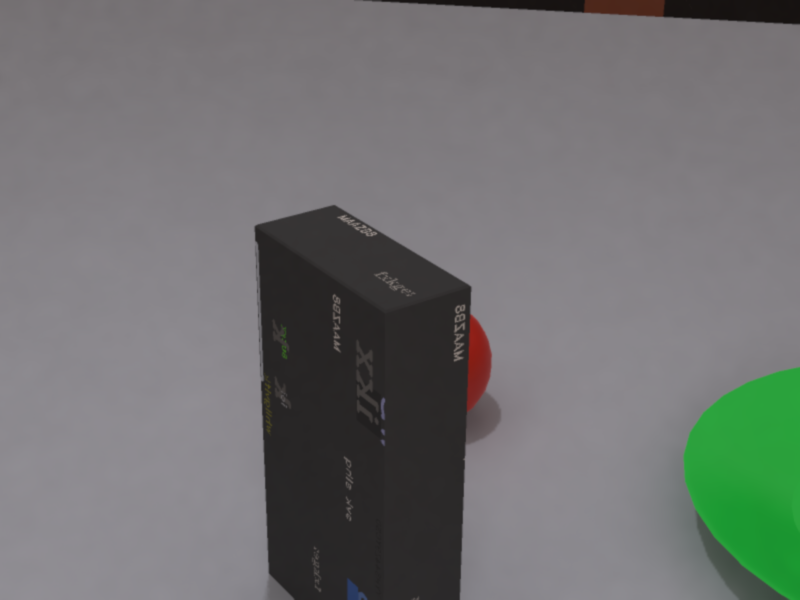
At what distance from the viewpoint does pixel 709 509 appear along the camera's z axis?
2.054ft

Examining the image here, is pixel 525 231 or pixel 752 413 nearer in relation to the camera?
pixel 752 413

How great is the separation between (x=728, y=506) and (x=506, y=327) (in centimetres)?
22.6

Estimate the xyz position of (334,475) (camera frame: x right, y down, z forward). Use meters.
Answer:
(-0.025, 0.068, 0.538)

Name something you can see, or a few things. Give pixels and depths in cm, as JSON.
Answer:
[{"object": "box", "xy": [360, 411], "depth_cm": 50.8}]

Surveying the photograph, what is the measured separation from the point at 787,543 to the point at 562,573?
10.4 cm

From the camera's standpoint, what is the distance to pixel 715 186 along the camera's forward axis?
1.036 m

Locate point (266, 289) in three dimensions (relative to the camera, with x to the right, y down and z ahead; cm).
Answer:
(-5.3, -0.4, 54.6)

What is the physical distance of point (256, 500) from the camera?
66.7cm

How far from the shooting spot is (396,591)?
533 millimetres

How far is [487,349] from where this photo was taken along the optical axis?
2.340 feet

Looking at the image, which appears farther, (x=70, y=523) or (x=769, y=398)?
(x=769, y=398)

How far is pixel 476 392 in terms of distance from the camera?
709 mm

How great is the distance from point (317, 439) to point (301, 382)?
23mm

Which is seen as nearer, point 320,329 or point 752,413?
point 320,329

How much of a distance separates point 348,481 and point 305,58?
0.845 m

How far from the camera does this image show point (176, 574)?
24.25 inches

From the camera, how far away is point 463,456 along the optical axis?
52.6 cm
